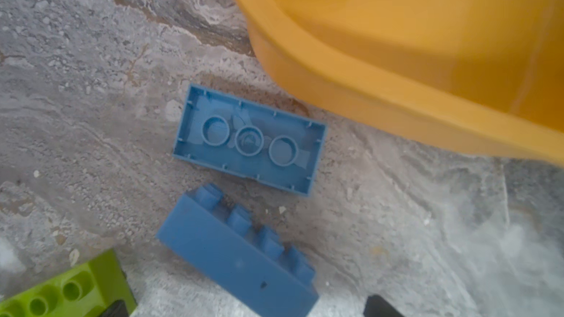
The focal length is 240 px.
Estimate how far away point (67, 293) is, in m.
0.103
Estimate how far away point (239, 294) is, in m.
0.093
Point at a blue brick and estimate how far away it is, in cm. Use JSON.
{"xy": [266, 273], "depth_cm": 9.2}
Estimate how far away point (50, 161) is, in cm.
12.4
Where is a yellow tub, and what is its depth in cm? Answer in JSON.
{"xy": [445, 45], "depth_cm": 11.5}
